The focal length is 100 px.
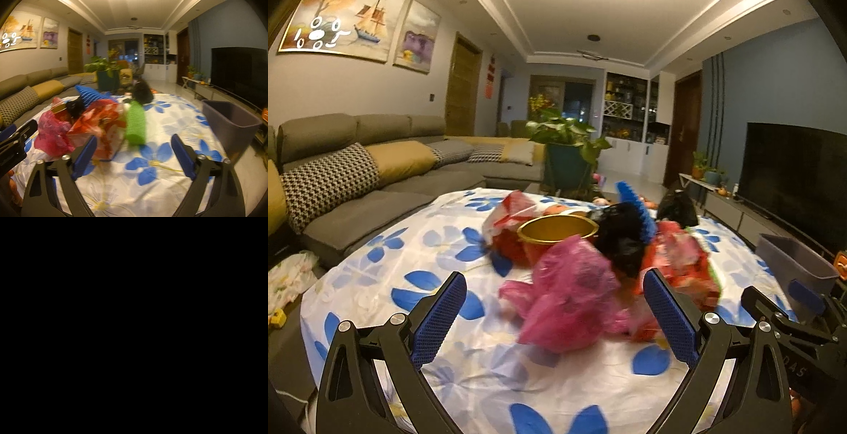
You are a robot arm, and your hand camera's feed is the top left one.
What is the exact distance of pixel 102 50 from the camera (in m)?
4.411

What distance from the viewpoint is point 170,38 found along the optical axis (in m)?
3.496

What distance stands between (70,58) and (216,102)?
3.366 m

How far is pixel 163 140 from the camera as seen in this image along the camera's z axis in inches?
8.08

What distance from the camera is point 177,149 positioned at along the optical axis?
89 millimetres

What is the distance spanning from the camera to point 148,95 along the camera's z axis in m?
0.383

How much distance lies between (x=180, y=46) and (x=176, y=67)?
0.998m

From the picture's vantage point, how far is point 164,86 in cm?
337.0

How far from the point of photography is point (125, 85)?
44.09 inches

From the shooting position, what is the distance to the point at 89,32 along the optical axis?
3.038 metres

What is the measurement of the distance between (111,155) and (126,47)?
5287 millimetres

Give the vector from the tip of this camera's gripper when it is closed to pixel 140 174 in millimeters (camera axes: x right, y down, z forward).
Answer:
(10, 75, 23)

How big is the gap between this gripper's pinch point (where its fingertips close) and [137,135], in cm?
7.8

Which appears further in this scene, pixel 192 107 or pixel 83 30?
pixel 83 30

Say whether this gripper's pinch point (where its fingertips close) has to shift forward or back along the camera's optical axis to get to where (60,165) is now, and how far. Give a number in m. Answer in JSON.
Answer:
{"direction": "back", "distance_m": 0.075}

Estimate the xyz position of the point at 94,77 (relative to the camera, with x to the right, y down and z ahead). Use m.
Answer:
(-0.868, -0.699, 2.052)

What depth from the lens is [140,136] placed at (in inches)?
8.10

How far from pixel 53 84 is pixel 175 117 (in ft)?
6.222

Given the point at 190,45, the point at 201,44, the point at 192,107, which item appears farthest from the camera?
the point at 190,45

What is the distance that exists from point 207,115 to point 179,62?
4.348 metres

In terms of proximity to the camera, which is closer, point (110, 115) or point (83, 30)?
point (110, 115)

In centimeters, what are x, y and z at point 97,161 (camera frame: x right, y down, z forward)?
(-7.0, 10.2, 17.6)

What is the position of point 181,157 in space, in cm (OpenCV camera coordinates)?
(4.3, 4.4, 8.0)

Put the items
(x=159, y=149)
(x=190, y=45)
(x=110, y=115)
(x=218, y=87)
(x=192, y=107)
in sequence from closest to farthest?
(x=159, y=149)
(x=110, y=115)
(x=192, y=107)
(x=218, y=87)
(x=190, y=45)

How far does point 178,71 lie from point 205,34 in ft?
7.754

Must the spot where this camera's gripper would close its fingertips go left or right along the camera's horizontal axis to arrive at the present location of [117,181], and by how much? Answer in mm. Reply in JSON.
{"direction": "left", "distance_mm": 28}

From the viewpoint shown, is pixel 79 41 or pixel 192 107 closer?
pixel 192 107
